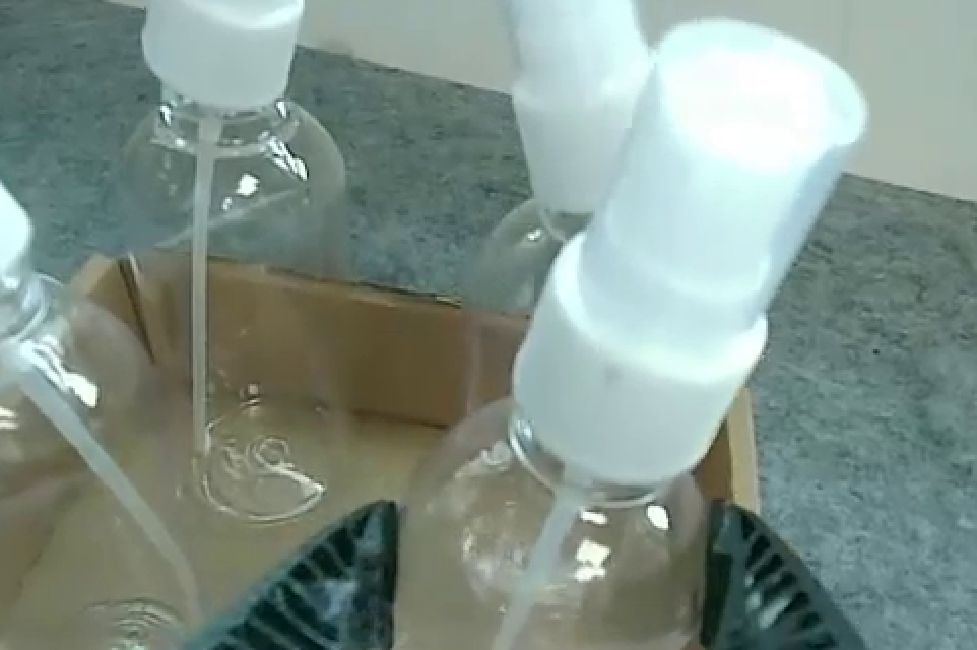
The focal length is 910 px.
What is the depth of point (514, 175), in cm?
32.9
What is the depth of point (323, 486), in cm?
21.9
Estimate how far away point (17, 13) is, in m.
0.37
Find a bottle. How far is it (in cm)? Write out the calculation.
Pixel: (232, 173)
Edge pixels: (125, 199), (344, 190)
Span in the image = √((344 - 125)² + (199 - 190)²) = 219 px
True span ≈ 3.8 cm
Depth = focal length × true span / span in the image = 910 × 3.8 / 219 = 15.8 cm
